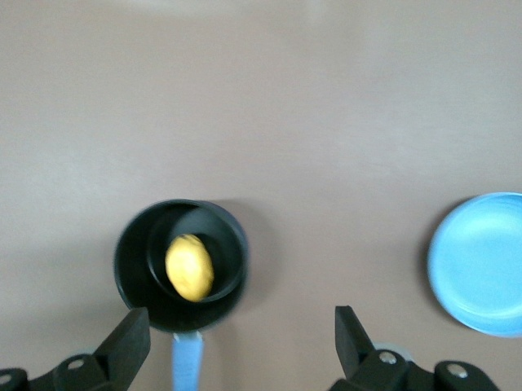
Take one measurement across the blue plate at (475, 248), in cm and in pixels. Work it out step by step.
True size: about 18.5 cm
Edge pixels: (475, 198), (475, 328)
Size in the image = 328 - 198 = 130 px
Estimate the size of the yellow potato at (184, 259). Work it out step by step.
True size: about 9.0 cm
Edge pixels: (175, 239), (203, 296)
Size in the image = sqrt((203 - 175)^2 + (296 - 239)^2) = 64 px
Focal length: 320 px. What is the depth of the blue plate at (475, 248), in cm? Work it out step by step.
Depth = focal length * true size / size in the image = 320 * 18.5 / 130 = 45.5 cm
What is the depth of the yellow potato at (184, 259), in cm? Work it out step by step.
Depth = focal length * true size / size in the image = 320 * 9.0 / 64 = 45.0 cm
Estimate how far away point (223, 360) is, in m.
0.484
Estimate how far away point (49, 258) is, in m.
0.493
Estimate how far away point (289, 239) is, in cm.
47.2
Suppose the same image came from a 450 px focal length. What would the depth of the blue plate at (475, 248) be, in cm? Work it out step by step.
Depth = focal length * true size / size in the image = 450 * 18.5 / 130 = 64.0 cm
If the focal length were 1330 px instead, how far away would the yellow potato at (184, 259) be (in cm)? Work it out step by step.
Depth = focal length * true size / size in the image = 1330 * 9.0 / 64 = 187.0 cm
